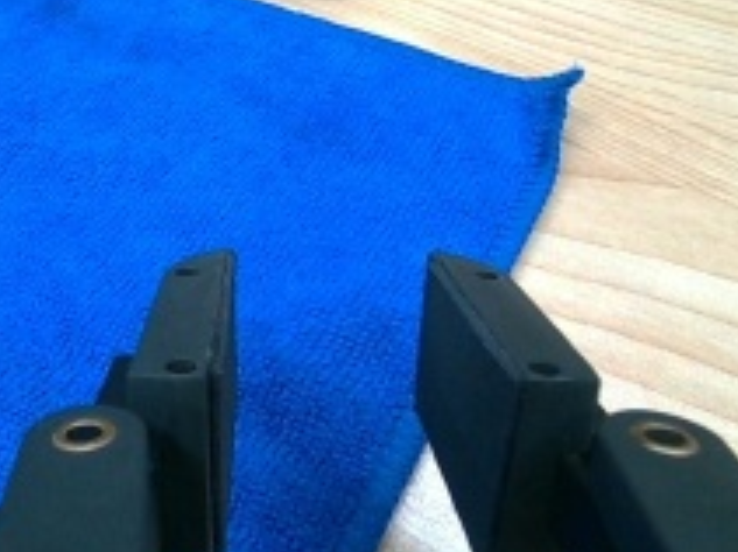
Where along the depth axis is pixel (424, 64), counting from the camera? 19.6 centimetres
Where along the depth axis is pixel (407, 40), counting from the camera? 20.7 centimetres
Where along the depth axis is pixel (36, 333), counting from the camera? 14.3 centimetres
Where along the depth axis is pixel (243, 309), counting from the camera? 14.8 centimetres
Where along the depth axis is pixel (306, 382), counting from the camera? 13.9 centimetres
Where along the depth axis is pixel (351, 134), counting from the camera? 18.0 centimetres
